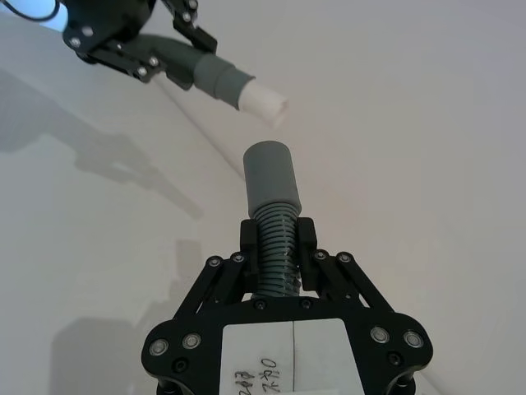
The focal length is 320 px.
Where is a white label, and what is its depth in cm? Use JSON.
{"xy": [292, 360], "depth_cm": 9.9}
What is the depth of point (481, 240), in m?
0.370
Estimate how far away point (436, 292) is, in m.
0.373
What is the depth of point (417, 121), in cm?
37.4
